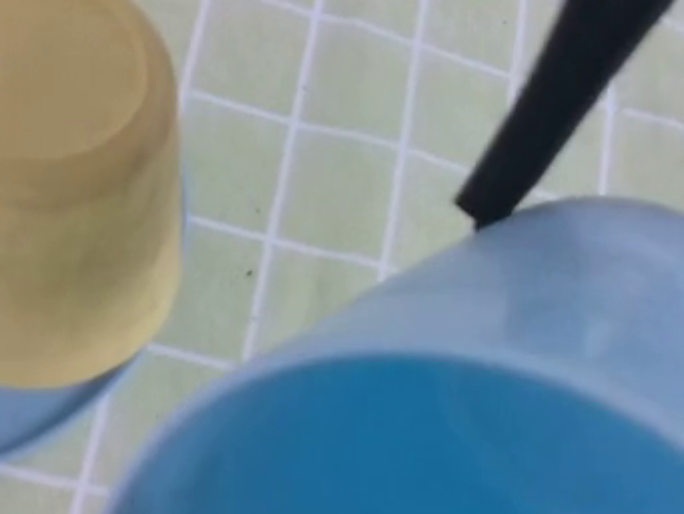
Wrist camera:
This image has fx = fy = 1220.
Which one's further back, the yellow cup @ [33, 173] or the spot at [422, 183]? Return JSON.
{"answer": "spot at [422, 183]"}
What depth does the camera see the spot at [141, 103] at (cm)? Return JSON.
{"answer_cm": 26.5}
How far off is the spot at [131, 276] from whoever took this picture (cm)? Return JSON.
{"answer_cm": 29.4}
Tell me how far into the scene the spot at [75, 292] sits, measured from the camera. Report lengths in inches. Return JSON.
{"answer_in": 11.2}
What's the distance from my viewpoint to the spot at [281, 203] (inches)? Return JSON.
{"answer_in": 17.4}
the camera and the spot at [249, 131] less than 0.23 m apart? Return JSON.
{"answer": false}
